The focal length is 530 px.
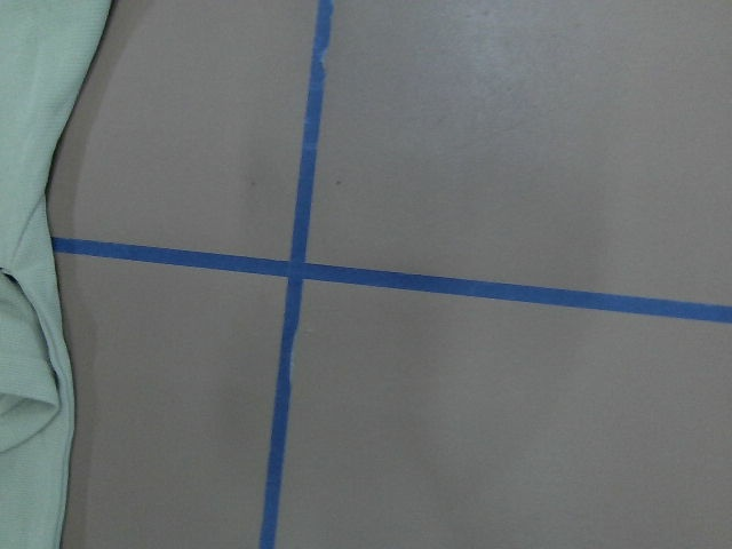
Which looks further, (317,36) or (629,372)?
(317,36)

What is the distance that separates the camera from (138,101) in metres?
0.34

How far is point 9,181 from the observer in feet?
1.12

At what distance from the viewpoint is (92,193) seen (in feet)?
1.14

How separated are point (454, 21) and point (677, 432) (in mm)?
281

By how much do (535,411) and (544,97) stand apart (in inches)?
7.45

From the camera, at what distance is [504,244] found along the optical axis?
32.1 centimetres

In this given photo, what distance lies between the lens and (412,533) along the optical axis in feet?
1.06

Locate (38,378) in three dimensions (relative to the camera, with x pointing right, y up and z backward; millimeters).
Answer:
(-213, -68, -342)

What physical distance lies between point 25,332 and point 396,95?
284 mm

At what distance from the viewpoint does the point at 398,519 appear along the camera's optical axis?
0.32m

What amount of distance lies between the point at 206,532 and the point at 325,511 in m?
0.08

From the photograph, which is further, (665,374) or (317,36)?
(317,36)

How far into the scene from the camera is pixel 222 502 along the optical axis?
333mm

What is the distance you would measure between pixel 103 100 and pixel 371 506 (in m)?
0.31

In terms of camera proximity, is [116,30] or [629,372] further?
[116,30]

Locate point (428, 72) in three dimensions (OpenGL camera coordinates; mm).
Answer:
(38, 124, -327)

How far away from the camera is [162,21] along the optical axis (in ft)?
1.13

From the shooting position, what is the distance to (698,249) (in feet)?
1.02

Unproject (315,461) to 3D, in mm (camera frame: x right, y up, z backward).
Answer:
(-32, -117, -328)

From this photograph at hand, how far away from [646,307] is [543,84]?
0.15 meters
